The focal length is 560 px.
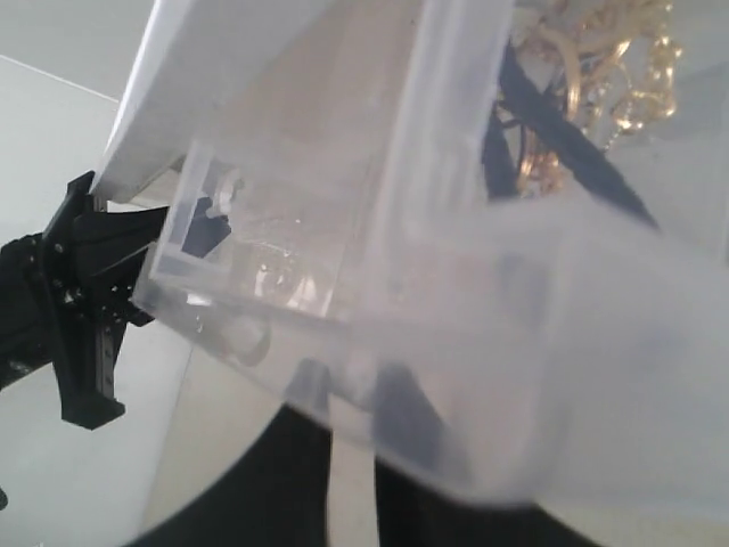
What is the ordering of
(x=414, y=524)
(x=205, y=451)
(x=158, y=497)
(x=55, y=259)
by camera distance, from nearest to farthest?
(x=414, y=524), (x=55, y=259), (x=205, y=451), (x=158, y=497)

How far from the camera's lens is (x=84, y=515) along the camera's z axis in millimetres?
812

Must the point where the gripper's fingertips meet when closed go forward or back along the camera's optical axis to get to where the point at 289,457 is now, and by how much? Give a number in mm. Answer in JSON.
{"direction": "back", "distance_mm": 41}

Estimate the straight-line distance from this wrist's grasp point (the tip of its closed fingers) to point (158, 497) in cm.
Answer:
88.0

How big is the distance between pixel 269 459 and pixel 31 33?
875 mm

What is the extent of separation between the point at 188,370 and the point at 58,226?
25.98 inches

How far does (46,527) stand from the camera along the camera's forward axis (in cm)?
77.7

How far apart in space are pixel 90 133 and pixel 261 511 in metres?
0.996

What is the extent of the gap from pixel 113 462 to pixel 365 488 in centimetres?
57.7

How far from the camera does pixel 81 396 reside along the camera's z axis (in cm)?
26.6

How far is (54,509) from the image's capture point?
786 millimetres

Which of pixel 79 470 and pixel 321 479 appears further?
pixel 79 470

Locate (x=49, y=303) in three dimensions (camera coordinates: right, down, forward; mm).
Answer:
(-156, 27, 283)

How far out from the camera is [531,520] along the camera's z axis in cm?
6.5

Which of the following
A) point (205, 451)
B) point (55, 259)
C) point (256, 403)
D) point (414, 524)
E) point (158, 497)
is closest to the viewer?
point (414, 524)

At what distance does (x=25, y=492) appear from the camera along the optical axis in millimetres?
766

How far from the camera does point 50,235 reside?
1.012 feet

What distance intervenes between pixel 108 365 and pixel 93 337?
17mm

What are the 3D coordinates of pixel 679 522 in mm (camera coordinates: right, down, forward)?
(126, 108, 225)

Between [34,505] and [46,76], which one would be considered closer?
[34,505]

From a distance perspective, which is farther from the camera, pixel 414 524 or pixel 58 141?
pixel 58 141

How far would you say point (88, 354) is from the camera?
280 mm

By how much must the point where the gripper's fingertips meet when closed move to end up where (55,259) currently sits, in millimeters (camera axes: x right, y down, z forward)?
(-162, -27, 180)

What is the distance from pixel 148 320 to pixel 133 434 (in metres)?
0.638

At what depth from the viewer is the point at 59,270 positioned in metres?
0.297

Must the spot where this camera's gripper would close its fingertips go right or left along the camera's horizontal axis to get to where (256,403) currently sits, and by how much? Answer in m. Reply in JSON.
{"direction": "left", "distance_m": 0.121}

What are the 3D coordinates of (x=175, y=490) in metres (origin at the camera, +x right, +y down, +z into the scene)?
(-0.267, 0.344, 0.811)
